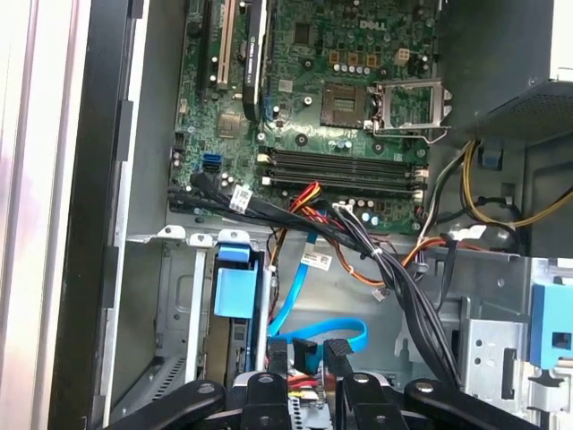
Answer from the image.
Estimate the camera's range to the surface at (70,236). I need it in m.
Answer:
Approximately 0.17 m.
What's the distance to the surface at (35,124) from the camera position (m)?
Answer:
Approximately 0.35 m.
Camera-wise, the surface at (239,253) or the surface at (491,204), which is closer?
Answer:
The surface at (239,253).
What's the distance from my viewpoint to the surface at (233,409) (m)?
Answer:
Approximately 0.10 m.
